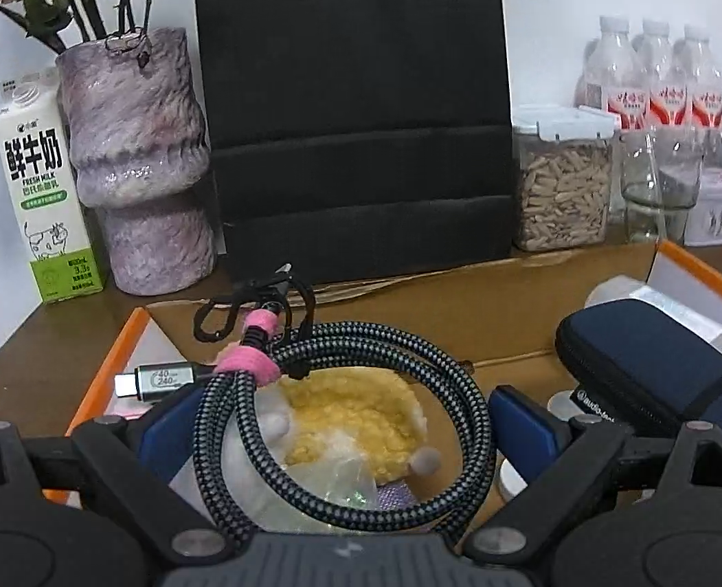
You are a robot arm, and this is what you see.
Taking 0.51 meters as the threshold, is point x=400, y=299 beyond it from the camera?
no
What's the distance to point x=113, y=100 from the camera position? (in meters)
0.368
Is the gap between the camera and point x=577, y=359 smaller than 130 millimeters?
no
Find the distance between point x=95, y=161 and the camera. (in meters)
0.389
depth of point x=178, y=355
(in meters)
0.291
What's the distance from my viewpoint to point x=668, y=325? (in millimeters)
175
